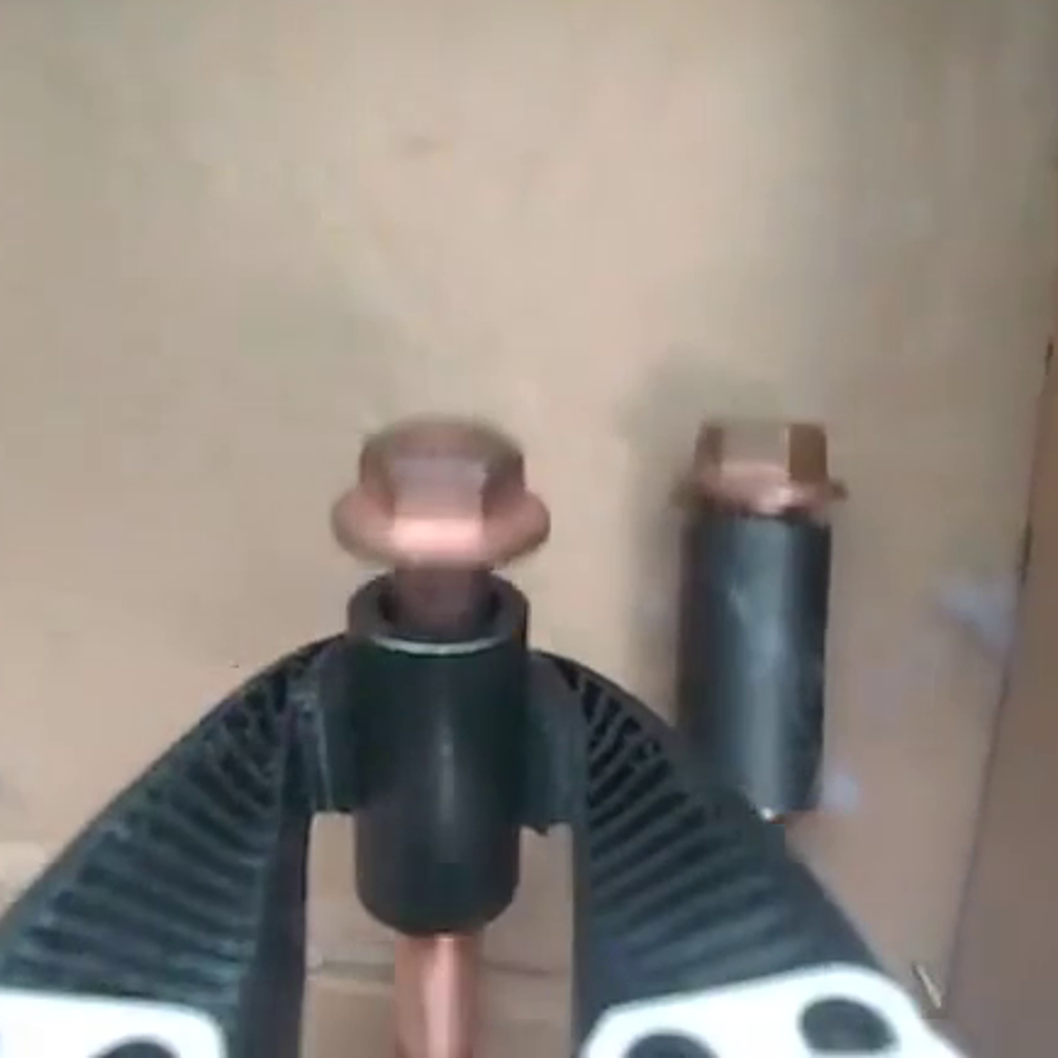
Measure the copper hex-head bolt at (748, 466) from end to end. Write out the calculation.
True size ~ 1.8 cm
Endpoints: (692, 463), (828, 471)
Size in the image = sqrt((828 - 692)**2 + (471 - 463)**2) = 136 px
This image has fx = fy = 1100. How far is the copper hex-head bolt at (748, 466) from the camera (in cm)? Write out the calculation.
Depth = focal length * true size / size in the image = 1100 * 1.8 / 136 = 14.6 cm
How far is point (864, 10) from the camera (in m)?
0.16
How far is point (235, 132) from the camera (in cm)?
16.7
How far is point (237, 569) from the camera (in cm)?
16.2
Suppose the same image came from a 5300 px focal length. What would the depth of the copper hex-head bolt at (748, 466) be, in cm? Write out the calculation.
Depth = focal length * true size / size in the image = 5300 * 1.8 / 136 = 70.1 cm
